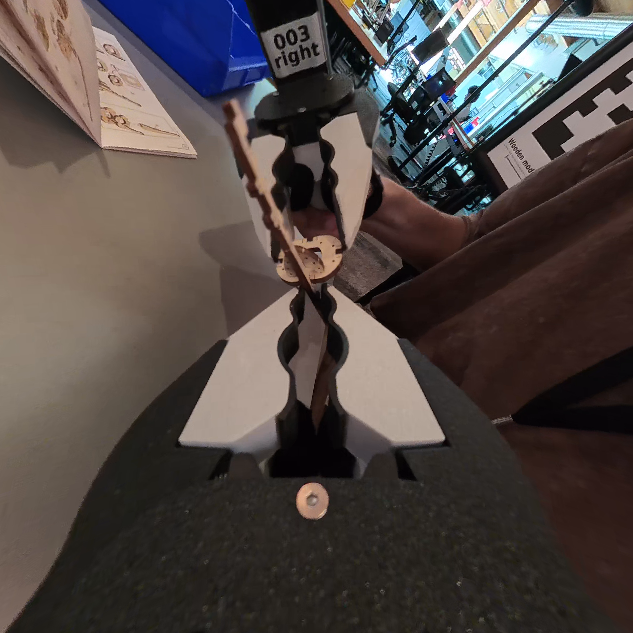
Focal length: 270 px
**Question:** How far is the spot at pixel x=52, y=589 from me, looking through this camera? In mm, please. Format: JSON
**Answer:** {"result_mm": 43}

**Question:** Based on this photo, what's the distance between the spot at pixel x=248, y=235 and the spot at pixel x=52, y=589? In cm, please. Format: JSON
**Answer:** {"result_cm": 27.7}

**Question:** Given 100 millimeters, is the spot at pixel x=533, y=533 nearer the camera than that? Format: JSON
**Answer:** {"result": true}

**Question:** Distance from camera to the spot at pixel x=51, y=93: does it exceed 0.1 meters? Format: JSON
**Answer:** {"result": true}

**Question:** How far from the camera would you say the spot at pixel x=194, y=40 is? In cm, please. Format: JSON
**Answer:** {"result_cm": 30.7}

